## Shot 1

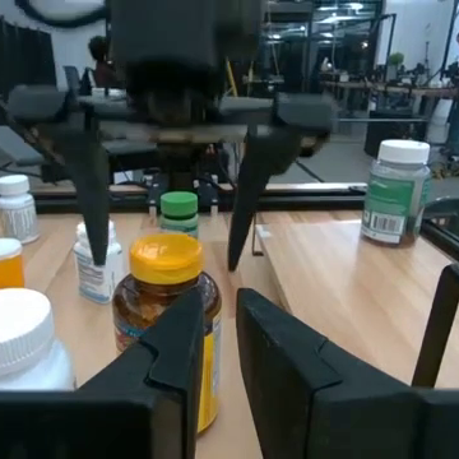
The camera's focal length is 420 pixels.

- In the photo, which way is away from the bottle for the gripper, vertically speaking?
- up
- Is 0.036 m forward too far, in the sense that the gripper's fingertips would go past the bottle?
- no
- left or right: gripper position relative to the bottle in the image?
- right
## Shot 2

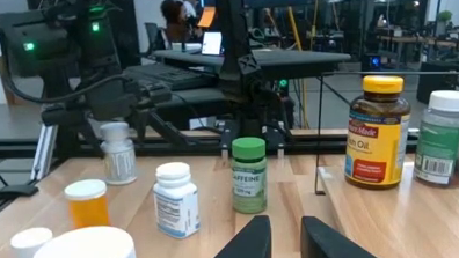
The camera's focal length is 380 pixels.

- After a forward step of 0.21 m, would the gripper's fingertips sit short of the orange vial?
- yes
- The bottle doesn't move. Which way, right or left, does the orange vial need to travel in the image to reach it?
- right
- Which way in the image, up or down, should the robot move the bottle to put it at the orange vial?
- down
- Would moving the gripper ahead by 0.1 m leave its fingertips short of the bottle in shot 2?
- yes
